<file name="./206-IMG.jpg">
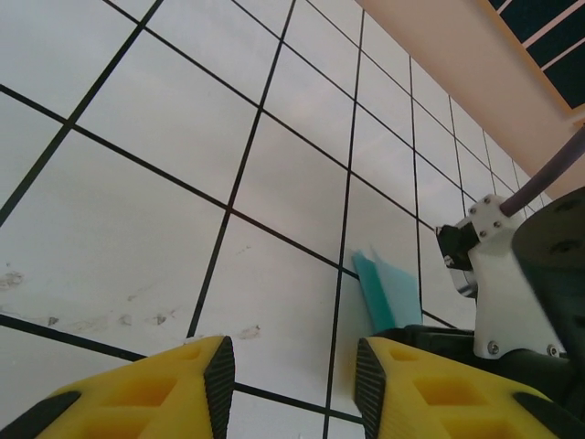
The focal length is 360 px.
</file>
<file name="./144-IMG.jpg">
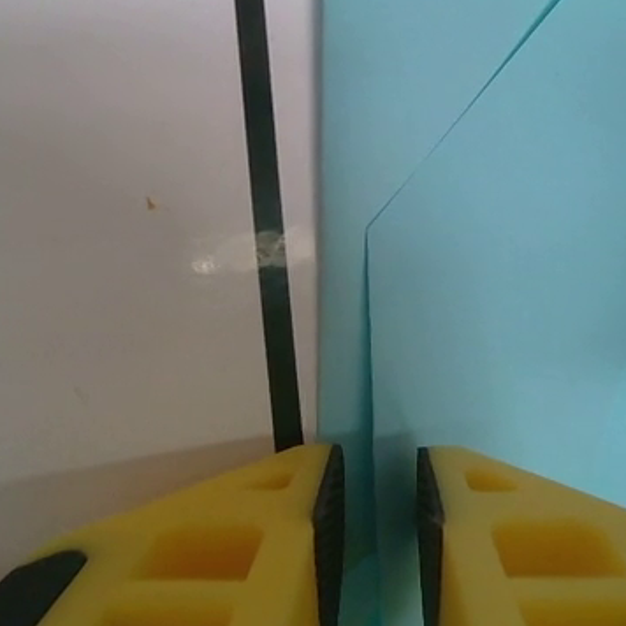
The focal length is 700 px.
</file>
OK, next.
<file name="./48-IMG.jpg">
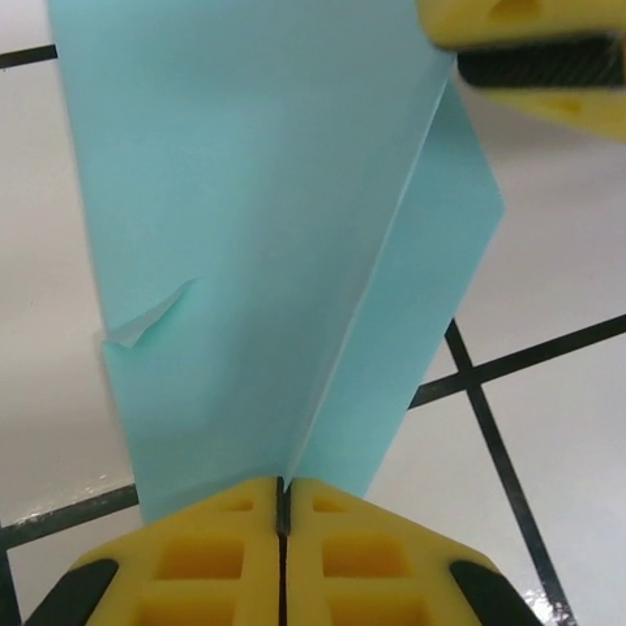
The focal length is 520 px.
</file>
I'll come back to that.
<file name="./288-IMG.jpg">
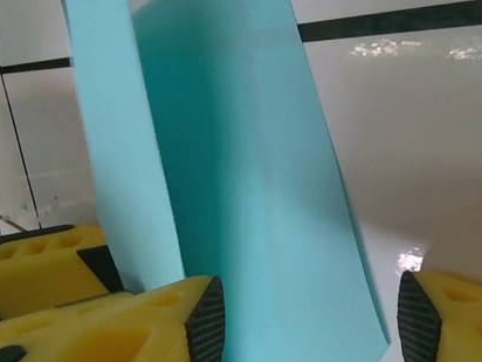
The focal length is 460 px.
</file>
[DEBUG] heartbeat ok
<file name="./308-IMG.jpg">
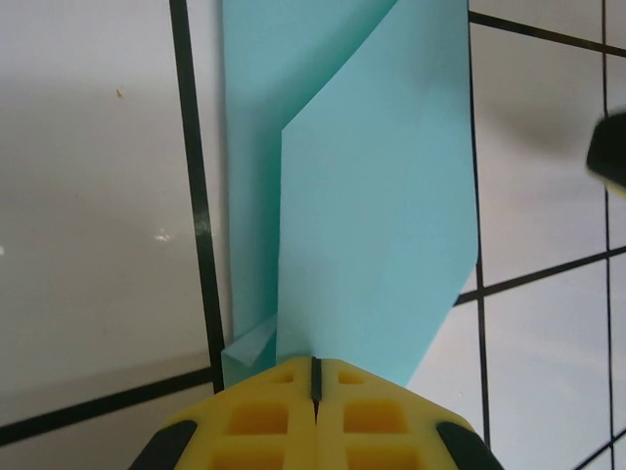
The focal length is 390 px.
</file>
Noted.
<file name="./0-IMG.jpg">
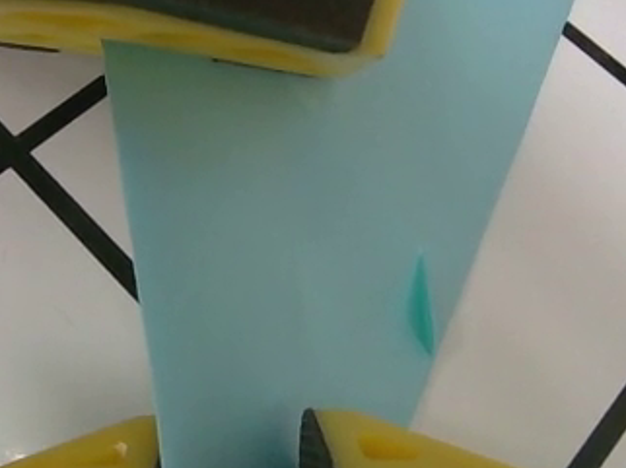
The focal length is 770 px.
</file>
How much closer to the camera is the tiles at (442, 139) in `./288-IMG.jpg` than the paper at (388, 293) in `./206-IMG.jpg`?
220 mm
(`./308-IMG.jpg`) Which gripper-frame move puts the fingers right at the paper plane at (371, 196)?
17 mm right, 31 mm up, 41 mm forward
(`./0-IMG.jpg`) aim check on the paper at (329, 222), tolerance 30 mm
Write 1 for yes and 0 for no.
1
